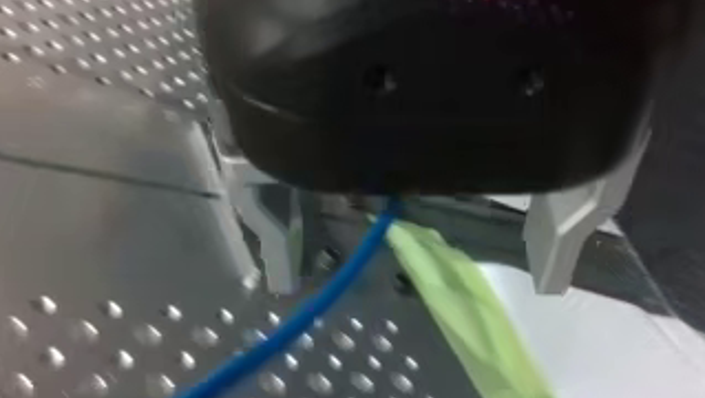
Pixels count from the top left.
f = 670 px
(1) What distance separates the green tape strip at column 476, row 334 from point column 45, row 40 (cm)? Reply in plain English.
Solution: The distance from the green tape strip at column 476, row 334 to point column 45, row 40 is 24.4 cm.
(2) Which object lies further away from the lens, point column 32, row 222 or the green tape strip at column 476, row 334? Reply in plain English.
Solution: As for point column 32, row 222 and the green tape strip at column 476, row 334, the farther away is the green tape strip at column 476, row 334.
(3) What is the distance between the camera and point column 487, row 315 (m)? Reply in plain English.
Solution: From where the picture was taken, point column 487, row 315 is about 0.332 m away.
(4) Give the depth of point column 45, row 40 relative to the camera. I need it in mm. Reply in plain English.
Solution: Seen from the camera, point column 45, row 40 lies at a depth of 321 mm.
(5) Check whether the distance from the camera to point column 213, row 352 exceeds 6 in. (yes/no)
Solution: yes
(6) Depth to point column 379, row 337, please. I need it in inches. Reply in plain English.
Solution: From the viewpoint of this photo, point column 379, row 337 is 10.9 in away.
